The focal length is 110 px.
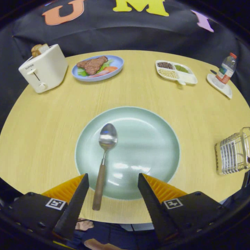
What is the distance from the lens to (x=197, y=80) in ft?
1.180

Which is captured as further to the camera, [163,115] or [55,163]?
[163,115]

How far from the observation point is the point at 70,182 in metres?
0.106

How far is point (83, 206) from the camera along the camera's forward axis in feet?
0.514

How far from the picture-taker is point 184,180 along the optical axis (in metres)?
0.185

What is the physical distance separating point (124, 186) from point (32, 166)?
0.790 feet

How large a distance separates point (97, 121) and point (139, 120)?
0.094 metres

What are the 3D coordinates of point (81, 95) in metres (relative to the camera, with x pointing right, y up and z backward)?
(-0.131, 0.106, -0.316)

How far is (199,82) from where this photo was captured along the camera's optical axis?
0.354 meters

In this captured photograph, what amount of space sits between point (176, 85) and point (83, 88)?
318 millimetres

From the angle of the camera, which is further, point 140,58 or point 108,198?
point 140,58

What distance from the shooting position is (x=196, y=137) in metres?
0.237

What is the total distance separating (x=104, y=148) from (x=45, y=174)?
0.549ft

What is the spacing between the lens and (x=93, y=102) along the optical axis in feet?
0.978

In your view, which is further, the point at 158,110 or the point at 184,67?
the point at 184,67

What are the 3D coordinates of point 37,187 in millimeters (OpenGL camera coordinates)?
(-214, -178, -164)

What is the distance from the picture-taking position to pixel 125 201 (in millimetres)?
167
